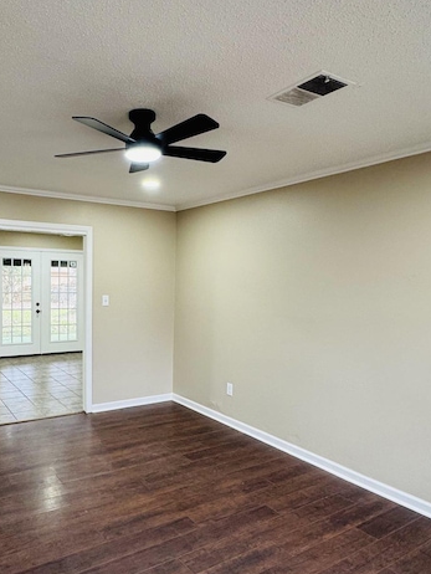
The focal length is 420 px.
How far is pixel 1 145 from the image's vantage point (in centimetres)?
293

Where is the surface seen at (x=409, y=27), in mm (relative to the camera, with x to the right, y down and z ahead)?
(715, -977, 1762)

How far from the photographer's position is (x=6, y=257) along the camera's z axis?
24.8 ft

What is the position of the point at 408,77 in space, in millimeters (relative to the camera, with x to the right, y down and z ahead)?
(889, -986, 2192)

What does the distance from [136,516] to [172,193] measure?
3171 mm

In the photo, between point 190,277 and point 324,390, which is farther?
point 190,277

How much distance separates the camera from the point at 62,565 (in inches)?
87.6

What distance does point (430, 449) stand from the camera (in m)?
3.13

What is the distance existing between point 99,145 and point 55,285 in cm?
579

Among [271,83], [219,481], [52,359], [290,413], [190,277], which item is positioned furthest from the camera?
[52,359]

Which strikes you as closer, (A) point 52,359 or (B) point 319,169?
(B) point 319,169

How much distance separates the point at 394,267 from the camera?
3.36 m

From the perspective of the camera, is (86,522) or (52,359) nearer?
(86,522)

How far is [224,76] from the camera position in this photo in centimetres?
209

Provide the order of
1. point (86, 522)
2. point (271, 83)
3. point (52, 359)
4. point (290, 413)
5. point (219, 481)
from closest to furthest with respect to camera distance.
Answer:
point (271, 83), point (86, 522), point (219, 481), point (290, 413), point (52, 359)

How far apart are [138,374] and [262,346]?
5.96 ft

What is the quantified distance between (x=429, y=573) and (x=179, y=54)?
3.03 meters

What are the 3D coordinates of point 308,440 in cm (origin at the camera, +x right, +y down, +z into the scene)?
(81, 140, 390)

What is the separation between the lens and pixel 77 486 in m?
3.12

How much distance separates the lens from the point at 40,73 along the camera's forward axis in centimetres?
196

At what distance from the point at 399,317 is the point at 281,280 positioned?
1178mm

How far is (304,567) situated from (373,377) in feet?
5.03

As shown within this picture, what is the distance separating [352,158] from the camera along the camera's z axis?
11.4ft
